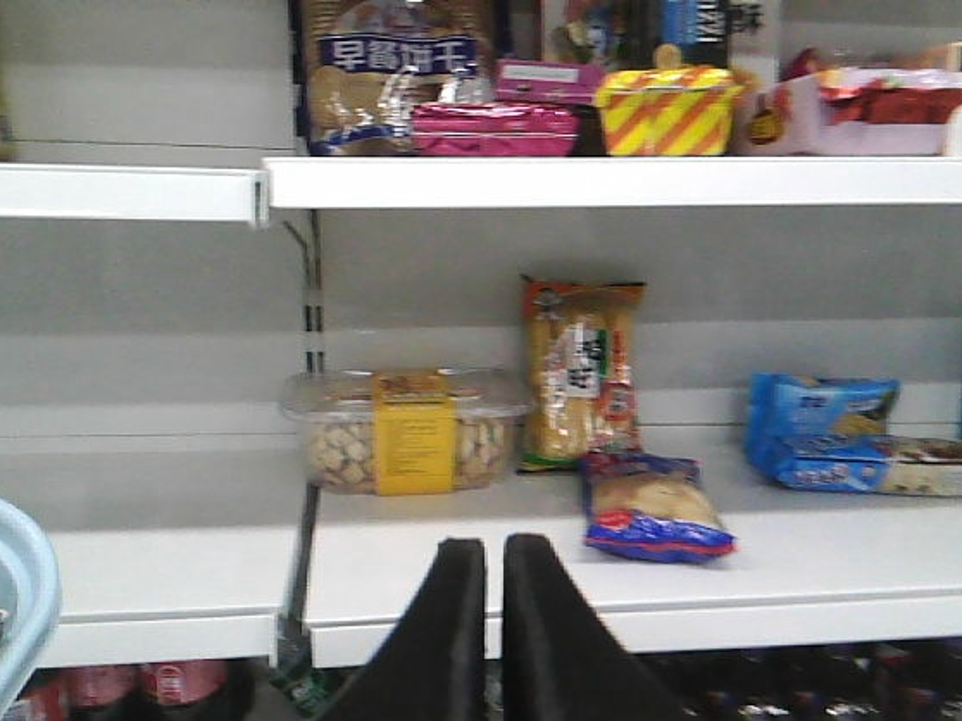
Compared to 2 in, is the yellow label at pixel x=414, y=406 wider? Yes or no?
Yes.
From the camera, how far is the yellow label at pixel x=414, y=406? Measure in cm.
76.7 cm.
